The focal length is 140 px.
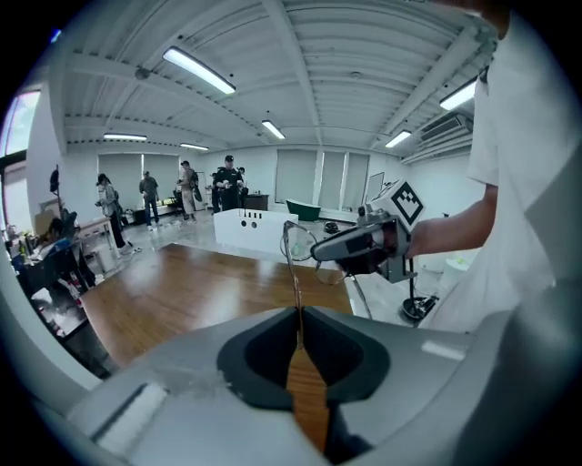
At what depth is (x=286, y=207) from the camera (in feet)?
16.339

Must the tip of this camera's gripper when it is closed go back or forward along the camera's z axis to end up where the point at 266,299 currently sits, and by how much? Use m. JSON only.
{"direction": "forward", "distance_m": 0.296}

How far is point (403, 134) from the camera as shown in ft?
6.586

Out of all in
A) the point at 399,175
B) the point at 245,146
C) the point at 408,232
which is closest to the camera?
the point at 408,232

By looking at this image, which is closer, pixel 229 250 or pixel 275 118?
pixel 229 250

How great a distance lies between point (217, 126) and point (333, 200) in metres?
4.308

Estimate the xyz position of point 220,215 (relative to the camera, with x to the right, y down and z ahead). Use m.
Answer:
(-1.352, -0.385, 2.271)

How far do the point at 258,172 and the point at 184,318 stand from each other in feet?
17.251

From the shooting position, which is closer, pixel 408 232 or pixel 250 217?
pixel 408 232

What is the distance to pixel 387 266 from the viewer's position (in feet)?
0.673

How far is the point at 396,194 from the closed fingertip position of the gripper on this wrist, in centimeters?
19.8

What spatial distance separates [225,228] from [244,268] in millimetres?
2108

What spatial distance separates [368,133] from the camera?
2924mm

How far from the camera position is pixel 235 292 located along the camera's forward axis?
419mm

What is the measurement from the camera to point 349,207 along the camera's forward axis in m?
4.683

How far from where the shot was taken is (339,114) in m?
2.389

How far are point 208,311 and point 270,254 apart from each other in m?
2.000

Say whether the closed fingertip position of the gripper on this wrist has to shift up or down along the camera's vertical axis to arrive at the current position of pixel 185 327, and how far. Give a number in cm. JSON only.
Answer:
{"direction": "down", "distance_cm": 18.3}

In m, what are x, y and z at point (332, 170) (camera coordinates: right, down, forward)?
(1.238, -2.251, 4.337)

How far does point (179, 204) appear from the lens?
4231mm

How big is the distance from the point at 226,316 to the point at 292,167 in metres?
4.931

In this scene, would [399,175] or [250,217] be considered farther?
[399,175]

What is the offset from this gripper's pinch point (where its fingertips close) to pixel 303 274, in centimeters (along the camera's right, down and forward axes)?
(2.3, 10.5, 45.3)

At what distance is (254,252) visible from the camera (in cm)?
232.9

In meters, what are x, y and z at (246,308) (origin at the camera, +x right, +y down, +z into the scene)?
(-0.144, 0.211, 0.367)

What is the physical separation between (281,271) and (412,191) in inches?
19.99

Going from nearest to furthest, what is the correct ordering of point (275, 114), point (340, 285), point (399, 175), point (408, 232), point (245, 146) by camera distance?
point (408, 232) < point (340, 285) < point (275, 114) < point (399, 175) < point (245, 146)
